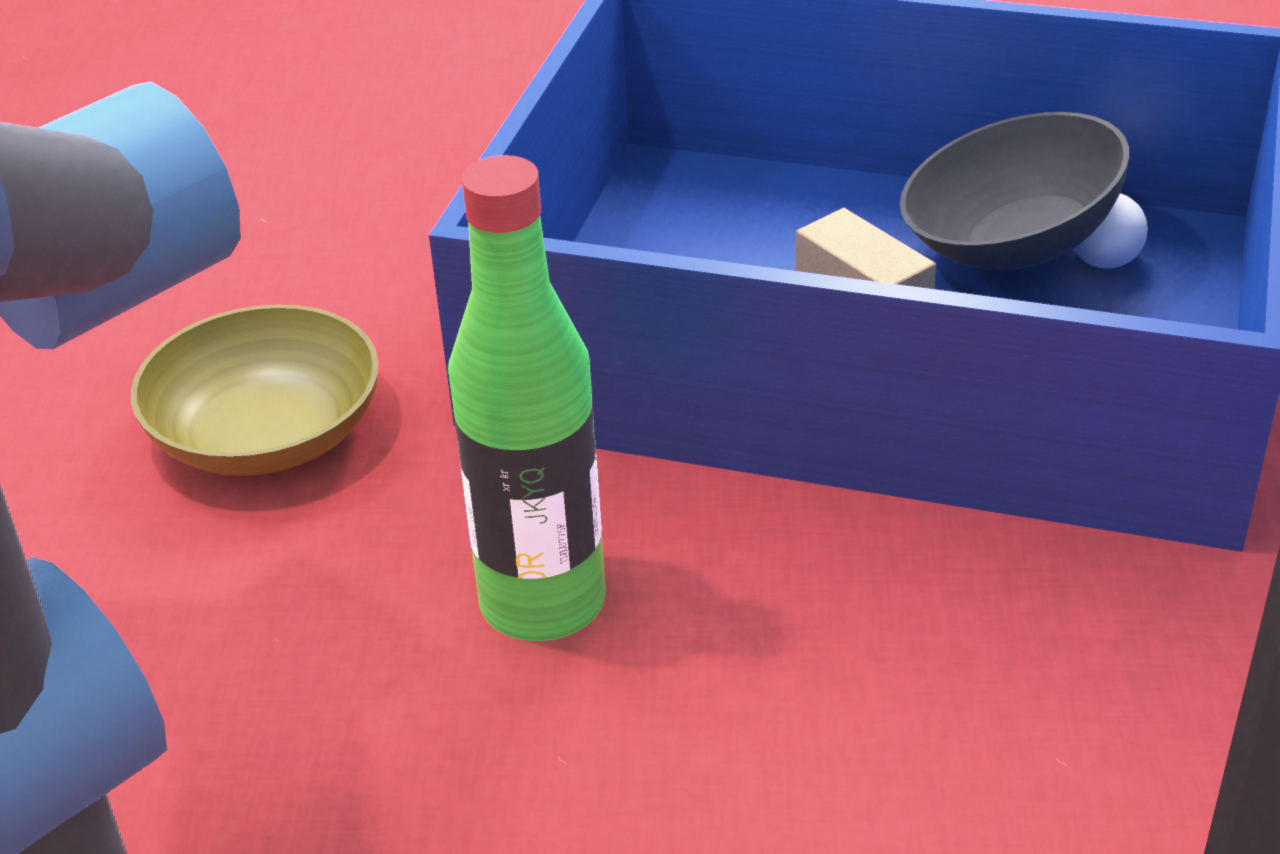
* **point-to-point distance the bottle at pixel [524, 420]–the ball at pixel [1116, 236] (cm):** 42
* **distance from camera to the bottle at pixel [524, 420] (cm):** 77
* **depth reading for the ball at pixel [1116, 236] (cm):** 103
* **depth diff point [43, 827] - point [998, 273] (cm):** -49
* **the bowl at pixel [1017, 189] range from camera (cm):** 107
